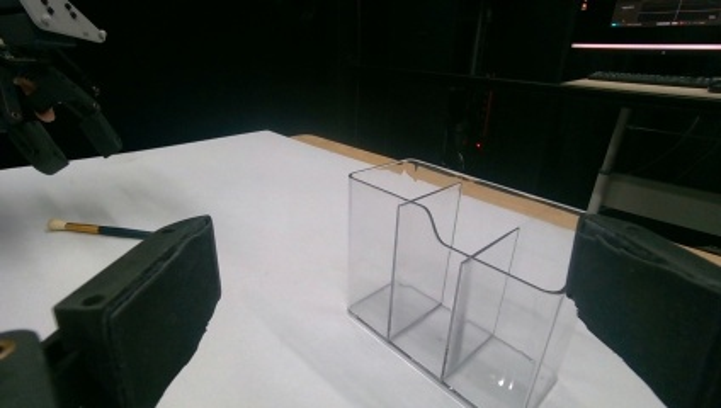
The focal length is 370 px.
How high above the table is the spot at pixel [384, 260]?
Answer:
5.9 cm.
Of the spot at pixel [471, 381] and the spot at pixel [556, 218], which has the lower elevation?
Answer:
The spot at pixel [471, 381].
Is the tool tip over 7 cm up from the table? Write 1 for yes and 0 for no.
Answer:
1.
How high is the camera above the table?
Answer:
17.3 cm.
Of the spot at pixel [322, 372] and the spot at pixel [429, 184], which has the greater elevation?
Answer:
The spot at pixel [429, 184].
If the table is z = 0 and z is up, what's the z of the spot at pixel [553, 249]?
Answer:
7.5 cm.
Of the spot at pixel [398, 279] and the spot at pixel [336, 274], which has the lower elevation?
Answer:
The spot at pixel [336, 274].
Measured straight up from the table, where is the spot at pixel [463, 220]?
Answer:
7.1 cm.
